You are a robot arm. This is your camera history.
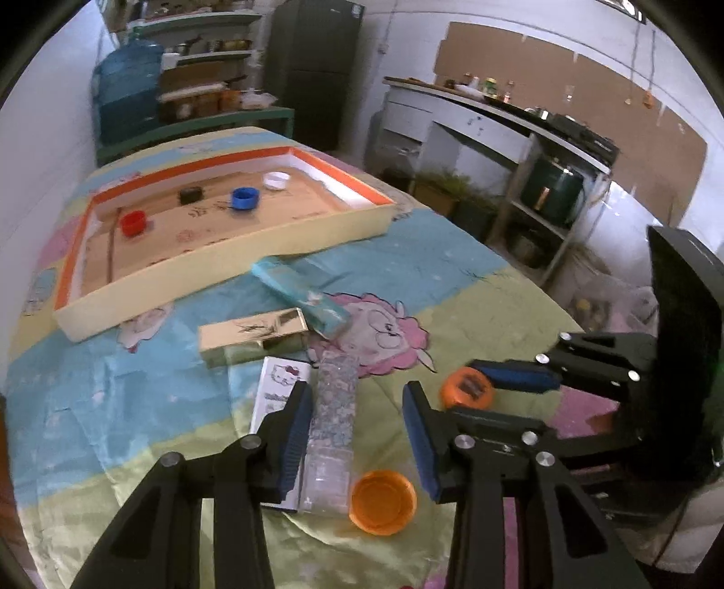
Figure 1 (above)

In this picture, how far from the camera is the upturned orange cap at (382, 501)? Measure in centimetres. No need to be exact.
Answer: 10 centimeters
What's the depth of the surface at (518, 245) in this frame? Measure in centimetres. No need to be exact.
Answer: 114 centimeters
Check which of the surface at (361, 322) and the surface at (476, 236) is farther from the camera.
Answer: the surface at (476, 236)
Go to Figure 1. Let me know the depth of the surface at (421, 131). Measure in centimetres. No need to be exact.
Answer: 122 centimeters
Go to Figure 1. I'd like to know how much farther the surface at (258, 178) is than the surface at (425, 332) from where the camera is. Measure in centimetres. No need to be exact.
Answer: 14 centimeters
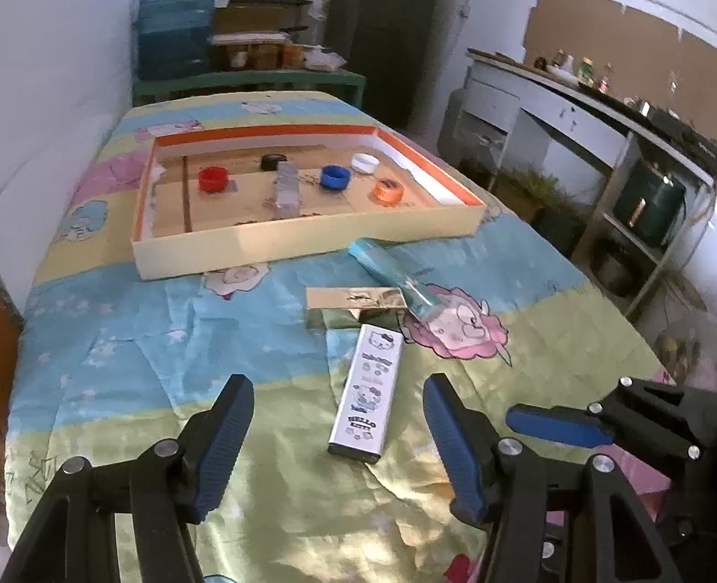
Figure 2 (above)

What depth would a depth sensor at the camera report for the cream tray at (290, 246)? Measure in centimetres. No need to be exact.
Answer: 23 centimeters
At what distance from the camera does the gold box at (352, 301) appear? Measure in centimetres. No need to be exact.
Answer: 20 centimeters
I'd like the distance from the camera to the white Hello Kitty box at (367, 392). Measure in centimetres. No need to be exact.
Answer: 16 centimeters
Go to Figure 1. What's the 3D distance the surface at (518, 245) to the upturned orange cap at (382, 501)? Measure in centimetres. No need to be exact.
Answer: 131 centimeters
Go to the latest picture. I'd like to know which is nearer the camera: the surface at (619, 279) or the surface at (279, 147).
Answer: the surface at (279, 147)
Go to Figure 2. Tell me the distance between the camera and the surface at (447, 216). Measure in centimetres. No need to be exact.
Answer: 29 centimeters
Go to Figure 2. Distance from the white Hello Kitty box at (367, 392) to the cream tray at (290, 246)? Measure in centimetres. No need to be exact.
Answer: 12 centimeters
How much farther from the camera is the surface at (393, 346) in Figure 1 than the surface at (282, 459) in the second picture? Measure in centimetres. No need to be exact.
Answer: 3 centimeters
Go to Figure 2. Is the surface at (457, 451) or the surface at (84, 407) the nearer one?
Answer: the surface at (457, 451)
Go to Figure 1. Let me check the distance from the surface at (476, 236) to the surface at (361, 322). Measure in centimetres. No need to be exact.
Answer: 123 centimeters
